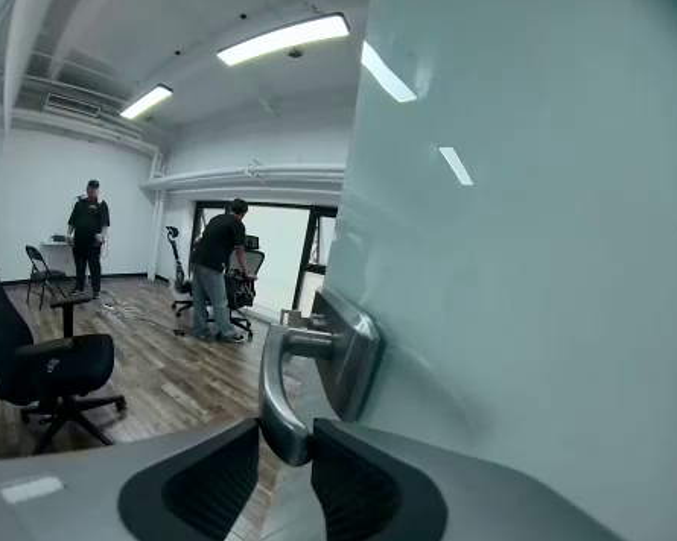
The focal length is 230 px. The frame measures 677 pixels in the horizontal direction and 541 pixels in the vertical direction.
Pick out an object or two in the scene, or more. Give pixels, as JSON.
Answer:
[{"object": "handle", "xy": [279, 385]}]

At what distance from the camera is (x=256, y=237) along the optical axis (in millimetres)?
2695

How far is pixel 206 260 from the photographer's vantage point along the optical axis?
192.0cm

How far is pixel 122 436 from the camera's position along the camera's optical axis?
2.190 feet

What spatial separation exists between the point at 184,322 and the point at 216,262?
0.96 meters

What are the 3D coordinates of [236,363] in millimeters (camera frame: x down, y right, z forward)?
(806, -868, 1739)

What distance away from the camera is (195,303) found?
78.88 inches

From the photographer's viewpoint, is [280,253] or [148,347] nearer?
[148,347]

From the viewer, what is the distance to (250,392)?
1.41 meters

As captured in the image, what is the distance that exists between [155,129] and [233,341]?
156.62 inches

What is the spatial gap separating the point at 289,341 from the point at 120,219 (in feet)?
15.69

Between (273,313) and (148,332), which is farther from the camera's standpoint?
(273,313)

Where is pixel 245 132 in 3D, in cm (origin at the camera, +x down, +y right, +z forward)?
(-202.0, -122.4, 293.6)

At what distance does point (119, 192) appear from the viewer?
2.85 m

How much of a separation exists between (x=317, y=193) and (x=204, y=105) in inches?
89.77

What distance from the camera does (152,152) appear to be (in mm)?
3117

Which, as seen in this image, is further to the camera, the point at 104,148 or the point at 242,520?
the point at 104,148

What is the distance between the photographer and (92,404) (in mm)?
672
